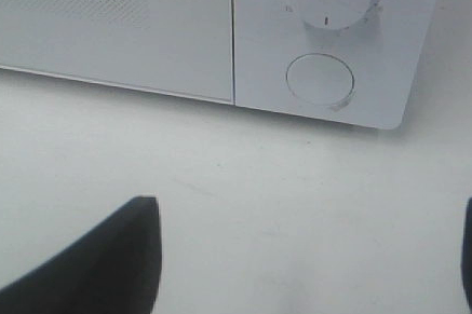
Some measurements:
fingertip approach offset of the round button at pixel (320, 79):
16.2 centimetres
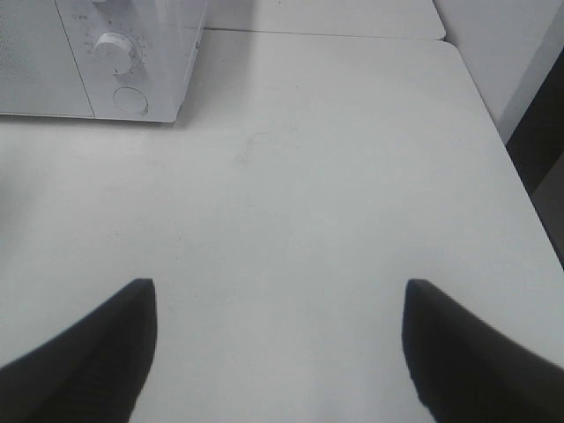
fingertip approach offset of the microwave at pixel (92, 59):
37.5 centimetres
